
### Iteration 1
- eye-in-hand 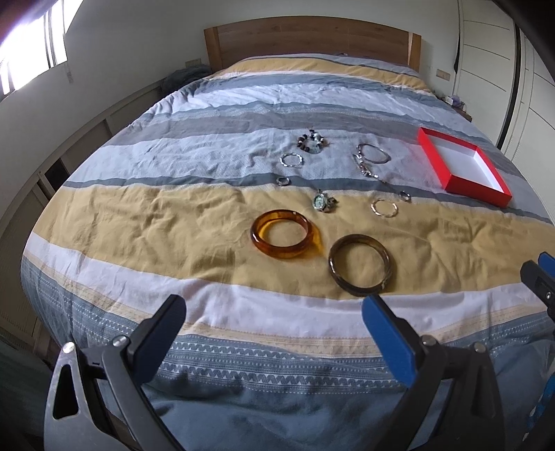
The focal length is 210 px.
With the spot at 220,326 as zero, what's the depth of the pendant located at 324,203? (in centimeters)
about 8.8 centimeters
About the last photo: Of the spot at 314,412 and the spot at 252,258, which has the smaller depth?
the spot at 314,412

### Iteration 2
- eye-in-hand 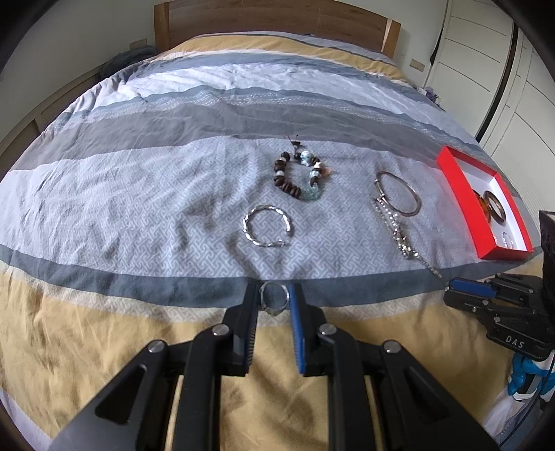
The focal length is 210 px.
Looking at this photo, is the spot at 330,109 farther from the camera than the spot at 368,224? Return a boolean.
true
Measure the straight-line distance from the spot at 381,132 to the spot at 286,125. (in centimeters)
about 18.6 centimeters
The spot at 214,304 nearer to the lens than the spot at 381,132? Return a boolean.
true
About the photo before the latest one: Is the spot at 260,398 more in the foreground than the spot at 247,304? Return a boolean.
true
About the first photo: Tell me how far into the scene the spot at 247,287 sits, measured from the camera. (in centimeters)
about 22.8 centimeters
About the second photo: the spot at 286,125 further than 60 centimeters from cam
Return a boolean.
false
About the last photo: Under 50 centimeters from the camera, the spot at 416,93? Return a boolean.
false
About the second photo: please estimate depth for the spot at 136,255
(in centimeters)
about 15.2 centimeters
